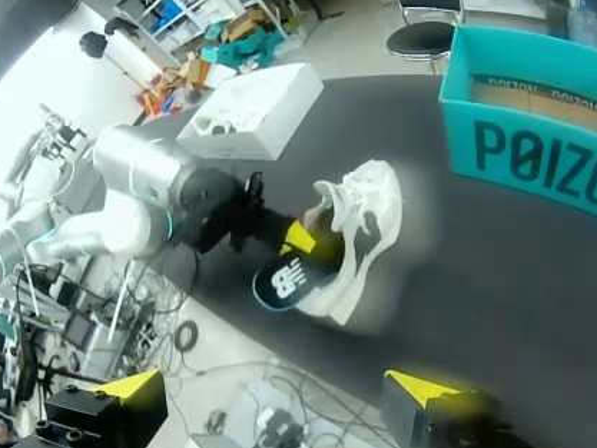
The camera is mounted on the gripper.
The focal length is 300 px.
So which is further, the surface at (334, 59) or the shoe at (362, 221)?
The surface at (334, 59) is the farther one.

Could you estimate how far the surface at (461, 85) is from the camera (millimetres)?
I'd say 480 millimetres.

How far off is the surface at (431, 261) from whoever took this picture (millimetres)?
Estimated at 423 millimetres.

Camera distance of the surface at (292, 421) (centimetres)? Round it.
Depth: 95 centimetres.

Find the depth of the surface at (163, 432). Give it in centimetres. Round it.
Around 132 centimetres.

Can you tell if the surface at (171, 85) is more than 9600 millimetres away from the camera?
no

